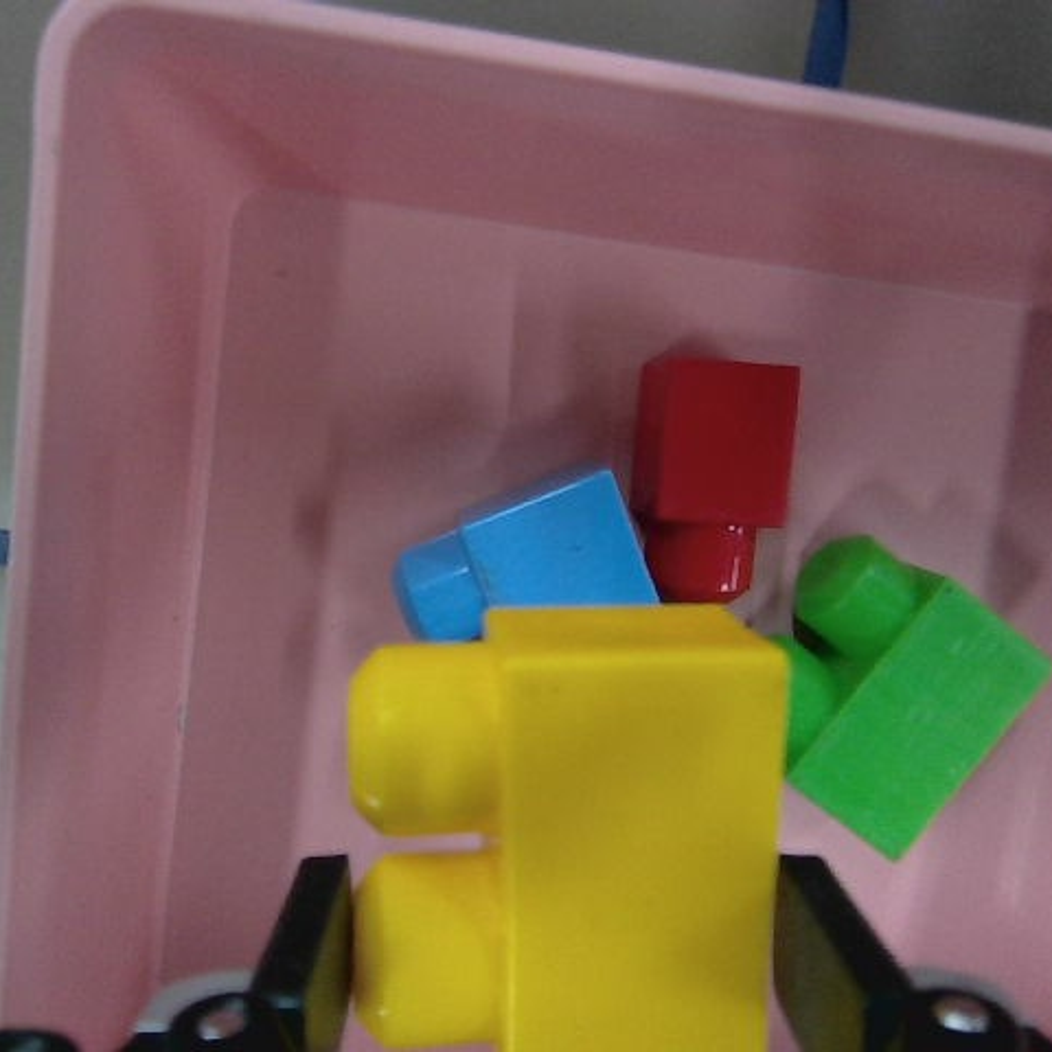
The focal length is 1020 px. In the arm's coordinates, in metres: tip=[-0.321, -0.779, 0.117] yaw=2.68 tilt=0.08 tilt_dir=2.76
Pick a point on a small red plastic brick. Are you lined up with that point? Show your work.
Small red plastic brick: at (715, 426)
Where the gripper would land: (573, 894)
Error right in the image ≈ 0.047 m
Error up in the image ≈ 0.072 m
Image right, in the arm's axes = (cos(yaw), sin(yaw)) = (cos(2.68), sin(2.68)) = (-0.895, 0.445)
Image up, in the arm's axes = (-sin(yaw), cos(yaw)) = (-0.445, -0.895)
Move = error right × image right + error up × image up = 0.047 × (-0.895, 0.445) + 0.072 × (-0.445, -0.895) = (-0.074, -0.044) m
Goal = tip + move = (-0.321, -0.779) + (-0.074, -0.044) = (-0.395, -0.823) m
Distance to move = √((-0.074)² + (-0.044)²) = 0.086 m
Lined up (within 0.02 m)? 0.086 ≥ 0.02, so no
